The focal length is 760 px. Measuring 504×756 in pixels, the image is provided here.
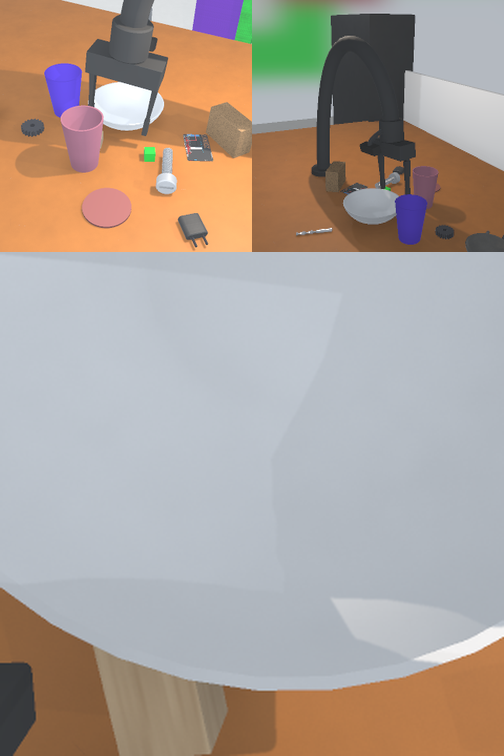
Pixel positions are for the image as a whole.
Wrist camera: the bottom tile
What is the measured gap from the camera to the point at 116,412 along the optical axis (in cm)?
18.8

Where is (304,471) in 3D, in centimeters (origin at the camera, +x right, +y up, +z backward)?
(1.3, 0.8, -18.7)

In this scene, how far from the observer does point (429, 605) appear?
16.0 centimetres

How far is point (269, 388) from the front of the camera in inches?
7.34

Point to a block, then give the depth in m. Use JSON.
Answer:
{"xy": [158, 711], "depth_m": 0.194}

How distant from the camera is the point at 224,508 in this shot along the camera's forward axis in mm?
186

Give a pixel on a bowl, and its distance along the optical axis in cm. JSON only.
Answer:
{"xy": [290, 343], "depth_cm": 18.3}

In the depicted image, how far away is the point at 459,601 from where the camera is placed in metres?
0.156

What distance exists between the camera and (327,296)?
17.9cm

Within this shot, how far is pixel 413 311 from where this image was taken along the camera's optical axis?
176 millimetres

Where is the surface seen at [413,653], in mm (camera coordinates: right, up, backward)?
(32, -30, -152)

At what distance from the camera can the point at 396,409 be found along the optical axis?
0.596 ft
